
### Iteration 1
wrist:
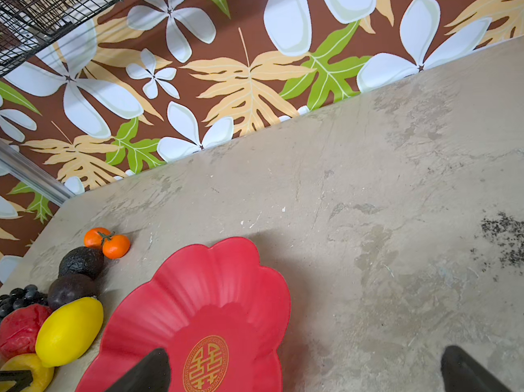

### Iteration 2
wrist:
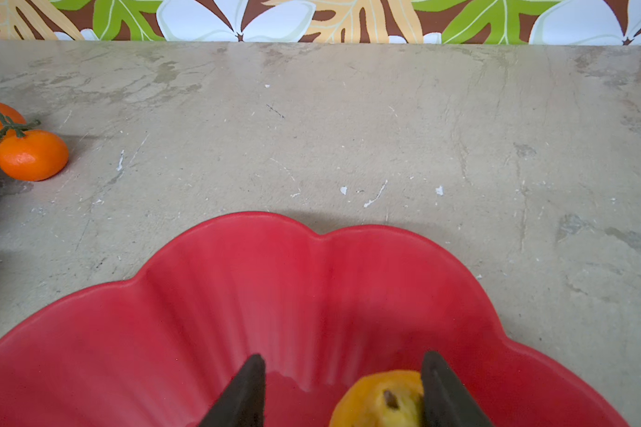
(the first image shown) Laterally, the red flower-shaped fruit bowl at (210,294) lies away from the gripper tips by 118 mm to the left.
